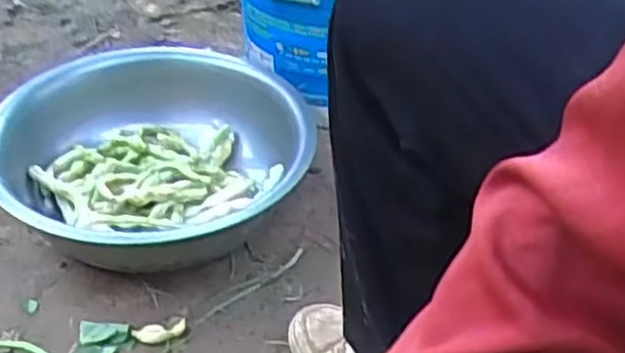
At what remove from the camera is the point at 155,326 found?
0.741 metres

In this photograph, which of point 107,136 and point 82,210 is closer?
point 82,210

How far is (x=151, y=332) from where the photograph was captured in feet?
2.424

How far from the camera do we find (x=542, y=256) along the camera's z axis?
0.989 ft

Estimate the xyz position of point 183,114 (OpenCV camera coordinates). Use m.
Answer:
(-0.163, -0.078, 0.973)

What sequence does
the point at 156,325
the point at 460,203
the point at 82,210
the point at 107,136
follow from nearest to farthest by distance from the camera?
1. the point at 460,203
2. the point at 156,325
3. the point at 82,210
4. the point at 107,136

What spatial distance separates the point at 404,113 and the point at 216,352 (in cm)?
39.7

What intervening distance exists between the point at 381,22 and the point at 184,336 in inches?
17.37

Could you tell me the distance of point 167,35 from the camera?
118.8 cm

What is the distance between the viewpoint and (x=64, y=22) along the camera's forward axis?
1177mm

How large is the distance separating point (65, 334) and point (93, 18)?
60.7cm

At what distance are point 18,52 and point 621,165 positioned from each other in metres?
1.003

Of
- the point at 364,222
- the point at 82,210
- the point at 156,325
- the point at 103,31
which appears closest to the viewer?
the point at 364,222

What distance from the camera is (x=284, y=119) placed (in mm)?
904

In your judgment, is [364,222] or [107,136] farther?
[107,136]

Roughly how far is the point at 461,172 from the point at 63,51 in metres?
0.831

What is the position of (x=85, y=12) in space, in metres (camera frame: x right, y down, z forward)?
(-0.353, -0.255, 1.198)

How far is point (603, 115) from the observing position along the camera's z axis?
10.79 inches

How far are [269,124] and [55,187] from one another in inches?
10.05

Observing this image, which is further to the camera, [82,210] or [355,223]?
[82,210]

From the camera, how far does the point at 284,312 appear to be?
0.783 metres

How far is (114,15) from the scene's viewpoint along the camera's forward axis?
1.199 metres

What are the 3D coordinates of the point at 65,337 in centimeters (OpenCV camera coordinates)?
(-23.9, 15.6, 74.4)
